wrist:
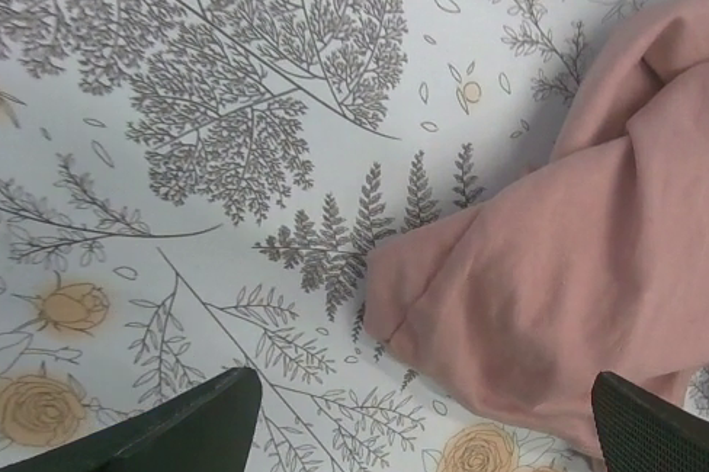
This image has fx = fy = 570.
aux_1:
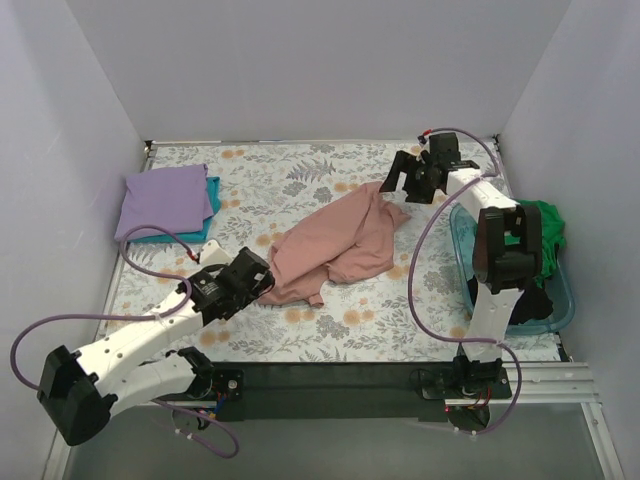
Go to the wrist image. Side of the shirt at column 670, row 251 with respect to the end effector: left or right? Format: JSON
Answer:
{"value": "right"}
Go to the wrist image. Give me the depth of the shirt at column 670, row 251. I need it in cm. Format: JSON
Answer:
{"value_cm": 20.2}
